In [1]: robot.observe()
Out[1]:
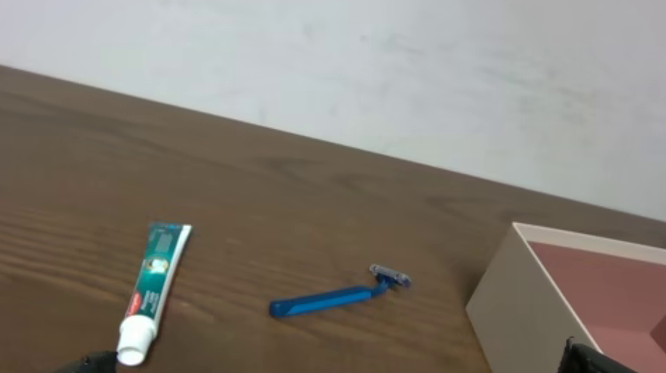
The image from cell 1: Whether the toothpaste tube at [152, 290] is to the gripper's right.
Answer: no
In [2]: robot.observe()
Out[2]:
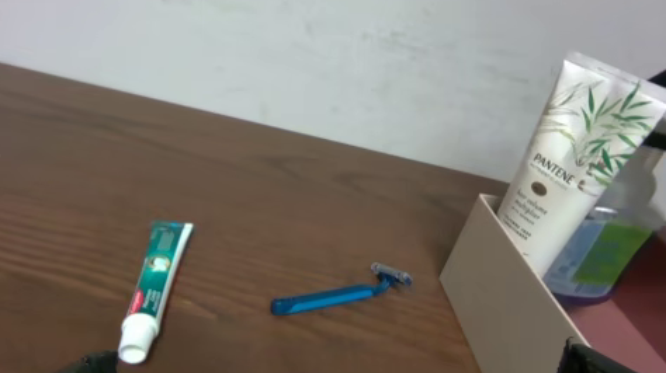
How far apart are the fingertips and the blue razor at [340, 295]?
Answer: ~26.0 centimeters
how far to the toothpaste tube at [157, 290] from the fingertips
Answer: ~23.0 centimeters
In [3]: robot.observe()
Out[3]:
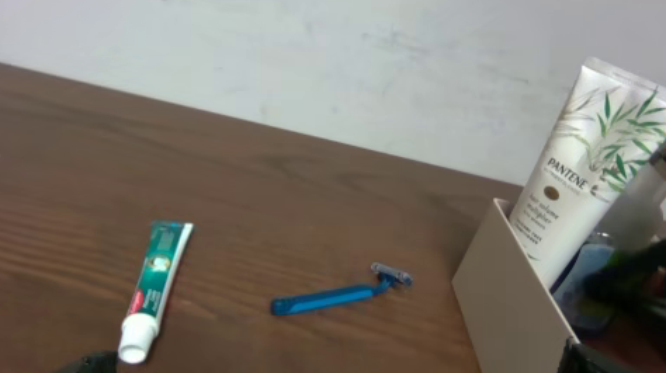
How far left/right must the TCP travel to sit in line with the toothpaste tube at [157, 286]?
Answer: 11.2 centimeters to the left
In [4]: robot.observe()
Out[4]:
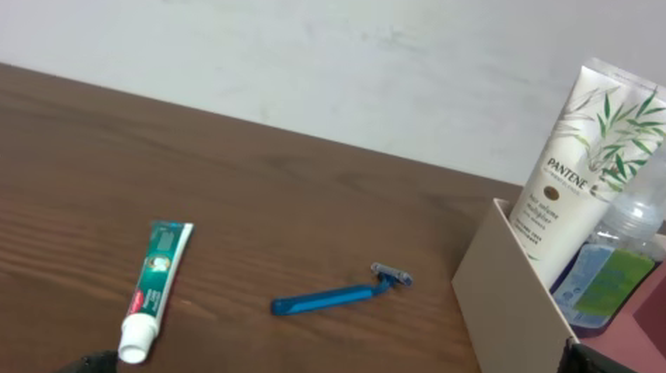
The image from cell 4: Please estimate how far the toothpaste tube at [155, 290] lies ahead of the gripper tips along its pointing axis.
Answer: ~17.0 centimeters
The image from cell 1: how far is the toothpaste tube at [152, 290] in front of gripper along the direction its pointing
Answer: ~17.1 centimeters
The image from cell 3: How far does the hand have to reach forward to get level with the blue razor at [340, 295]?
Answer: ~21.8 centimeters
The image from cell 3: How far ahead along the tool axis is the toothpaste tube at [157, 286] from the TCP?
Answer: ~17.4 centimeters
